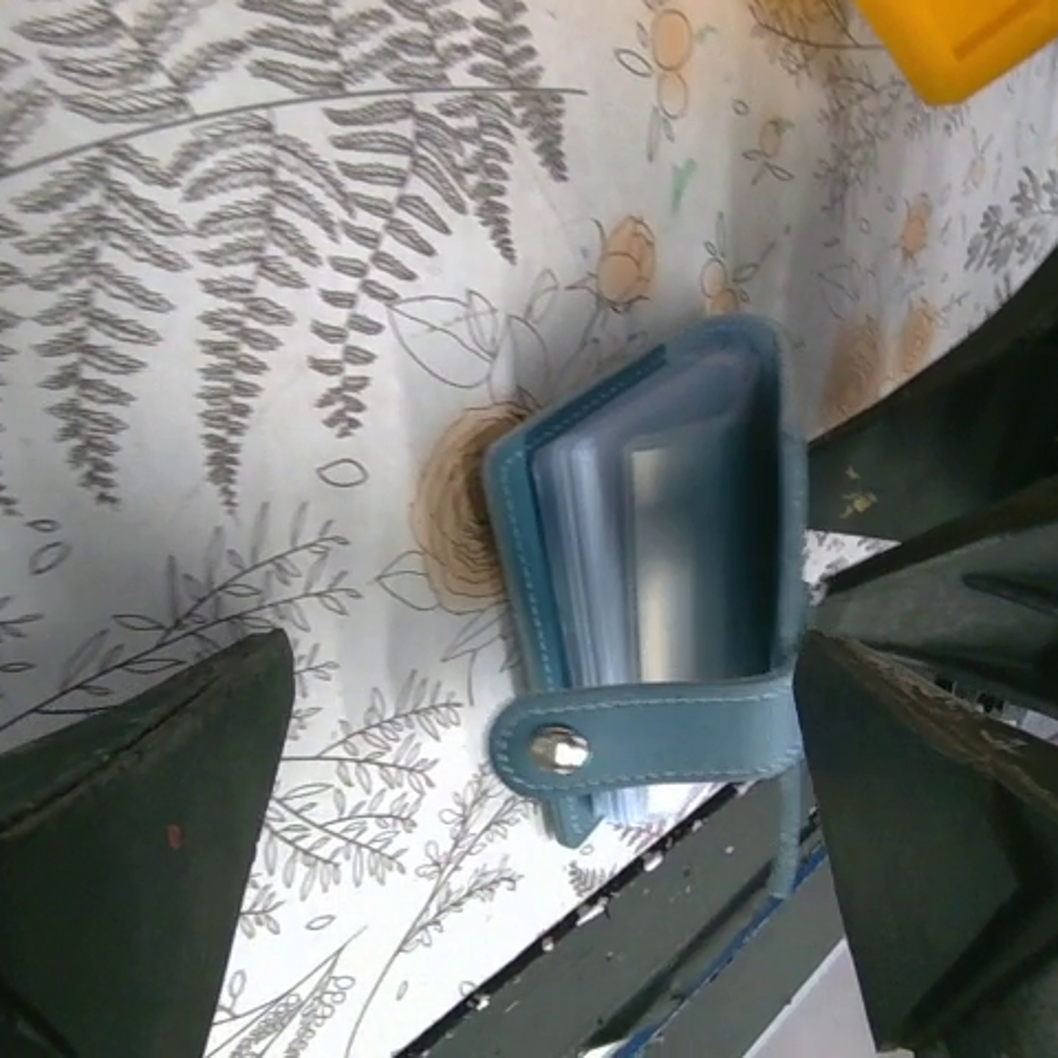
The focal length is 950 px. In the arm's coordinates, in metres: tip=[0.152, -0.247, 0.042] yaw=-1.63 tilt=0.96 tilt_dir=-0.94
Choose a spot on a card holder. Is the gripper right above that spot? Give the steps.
Card holder: at (644, 483)
Where the gripper would land: (408, 602)
Error right in the picture ≈ 0.041 m
Error up in the picture ≈ 0.018 m
Picture right, in the arm's axes = (cos(yaw), sin(yaw)) = (cos(-1.63), sin(-1.63)) = (-0.059, -0.998)
Picture up, in the arm's axes = (-sin(yaw), cos(yaw)) = (0.998, -0.059)
Move = error right * picture right + error up * picture up = 0.041 * (-0.059, -0.998) + 0.018 * (0.998, -0.059) = (0.016, -0.042) m
New position = tip + move = (0.152, -0.247) + (0.016, -0.042) = (0.168, -0.289) m
Length of the move = sqrt(0.016^2 + (-0.042)^2) = 0.045 m
Lined up (within 0.02 m)? 0.045 >= 0.02, so no
